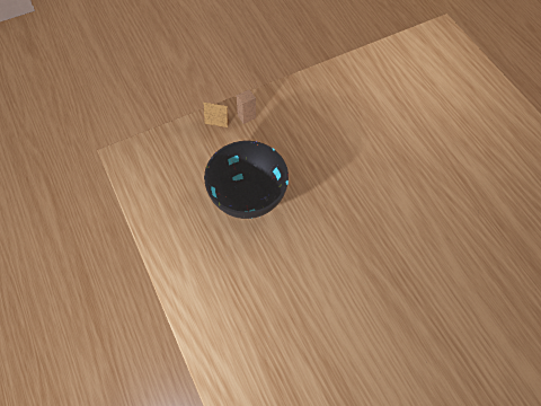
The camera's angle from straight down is 27 deg.
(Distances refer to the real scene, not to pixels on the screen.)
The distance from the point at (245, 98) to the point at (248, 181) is 171 mm.
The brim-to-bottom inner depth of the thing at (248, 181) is 78 mm.
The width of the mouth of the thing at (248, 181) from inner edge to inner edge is 149 mm.
